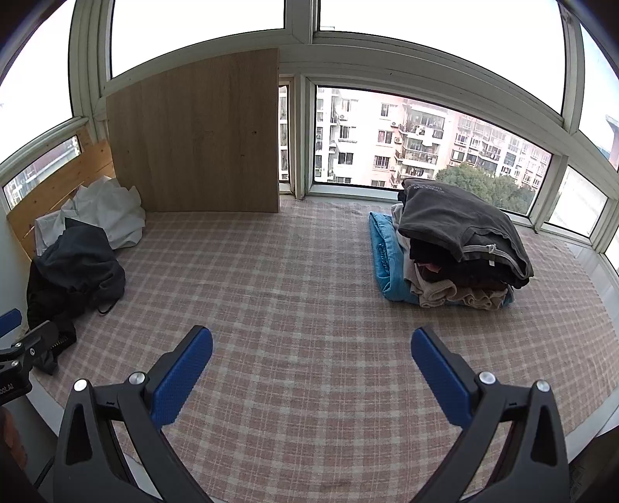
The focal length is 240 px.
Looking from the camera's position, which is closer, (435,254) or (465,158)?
(435,254)

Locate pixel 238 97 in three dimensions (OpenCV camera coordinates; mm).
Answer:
(-156, -348, 412)

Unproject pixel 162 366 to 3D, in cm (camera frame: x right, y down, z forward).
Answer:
(-5.4, 4.0, 6.8)

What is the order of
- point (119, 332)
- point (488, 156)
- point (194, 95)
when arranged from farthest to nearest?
point (488, 156) → point (194, 95) → point (119, 332)

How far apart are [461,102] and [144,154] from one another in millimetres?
821

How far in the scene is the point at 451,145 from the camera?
51.6 centimetres

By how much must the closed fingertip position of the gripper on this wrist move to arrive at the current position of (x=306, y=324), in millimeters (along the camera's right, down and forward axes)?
(-8, 63, 222)

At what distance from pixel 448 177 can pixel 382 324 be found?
0.501m

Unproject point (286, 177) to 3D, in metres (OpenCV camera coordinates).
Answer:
(-0.069, -0.225, 0.639)

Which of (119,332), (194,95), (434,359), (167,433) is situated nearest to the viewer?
(434,359)

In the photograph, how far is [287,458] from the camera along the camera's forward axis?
0.205 meters

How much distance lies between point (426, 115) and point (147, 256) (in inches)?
30.00

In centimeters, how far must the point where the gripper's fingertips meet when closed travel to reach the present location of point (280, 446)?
21.1

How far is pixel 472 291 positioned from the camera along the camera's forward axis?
1.142ft

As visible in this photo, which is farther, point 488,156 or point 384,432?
point 488,156

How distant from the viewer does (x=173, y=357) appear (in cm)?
7.4

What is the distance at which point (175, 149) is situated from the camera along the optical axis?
1.586 feet

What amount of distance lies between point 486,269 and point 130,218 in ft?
2.578

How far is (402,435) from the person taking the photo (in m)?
0.221

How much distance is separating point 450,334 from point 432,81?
519mm

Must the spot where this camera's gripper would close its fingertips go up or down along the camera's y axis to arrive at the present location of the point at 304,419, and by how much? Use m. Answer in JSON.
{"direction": "down", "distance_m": 0.162}

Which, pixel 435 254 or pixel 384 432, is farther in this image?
pixel 435 254

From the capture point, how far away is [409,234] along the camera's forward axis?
322mm

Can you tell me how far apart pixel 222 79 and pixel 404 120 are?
0.449 meters

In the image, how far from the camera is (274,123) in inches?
17.63

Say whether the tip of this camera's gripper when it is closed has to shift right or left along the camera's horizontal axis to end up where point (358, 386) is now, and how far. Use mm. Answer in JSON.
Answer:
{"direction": "right", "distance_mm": 63}

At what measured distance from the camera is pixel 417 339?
97 mm
